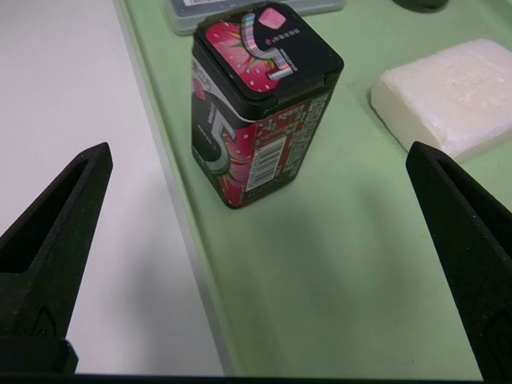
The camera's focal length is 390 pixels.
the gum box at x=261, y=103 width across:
5 centimetres.
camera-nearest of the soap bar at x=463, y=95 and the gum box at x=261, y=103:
The gum box.
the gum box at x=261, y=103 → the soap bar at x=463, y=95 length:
15 centimetres.
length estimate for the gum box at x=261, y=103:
8 centimetres.
